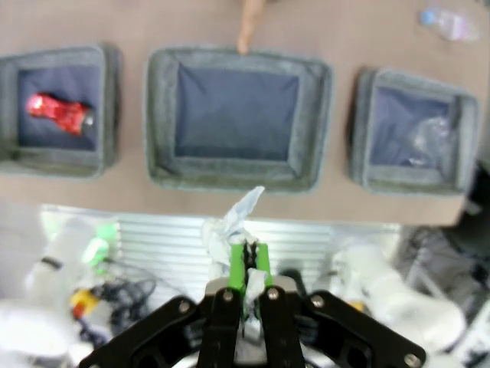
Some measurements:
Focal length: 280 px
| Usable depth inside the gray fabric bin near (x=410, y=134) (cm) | 7.4 |
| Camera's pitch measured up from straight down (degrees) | 21 |
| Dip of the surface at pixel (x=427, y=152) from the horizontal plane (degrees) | 3 |
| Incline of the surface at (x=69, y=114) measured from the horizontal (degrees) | 16 |
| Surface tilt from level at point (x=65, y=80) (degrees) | 2 |
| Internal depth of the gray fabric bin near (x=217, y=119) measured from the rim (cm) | 7.0 |
